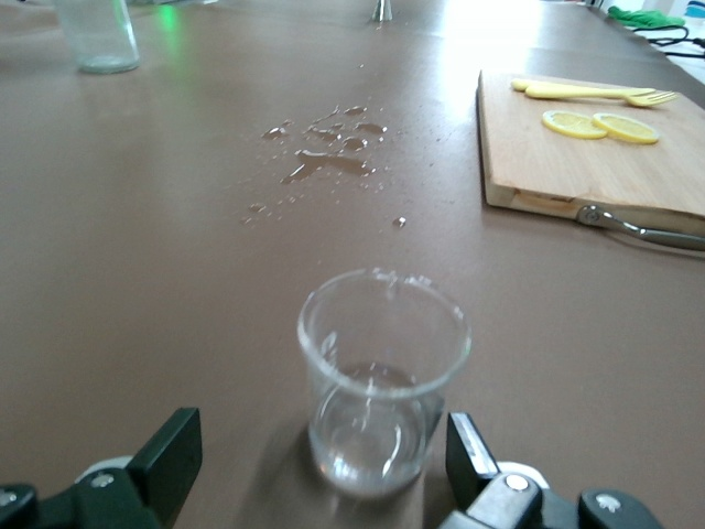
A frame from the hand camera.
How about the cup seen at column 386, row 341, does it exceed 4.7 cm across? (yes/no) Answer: Yes.
